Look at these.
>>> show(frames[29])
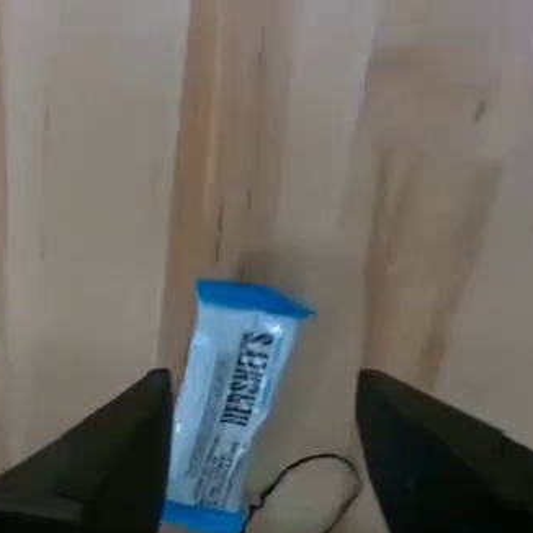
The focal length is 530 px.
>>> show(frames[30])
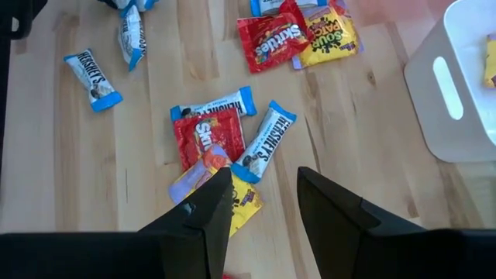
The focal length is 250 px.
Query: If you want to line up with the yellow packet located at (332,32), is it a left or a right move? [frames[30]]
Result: right
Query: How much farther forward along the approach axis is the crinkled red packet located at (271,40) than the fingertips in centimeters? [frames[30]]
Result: 21.4
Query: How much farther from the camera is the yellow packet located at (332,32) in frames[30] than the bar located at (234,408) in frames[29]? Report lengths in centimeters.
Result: 12.3
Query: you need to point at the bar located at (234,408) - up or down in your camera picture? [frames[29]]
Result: down
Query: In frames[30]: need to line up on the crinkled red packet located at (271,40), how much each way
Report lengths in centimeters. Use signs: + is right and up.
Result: (+1.8, +5.9)
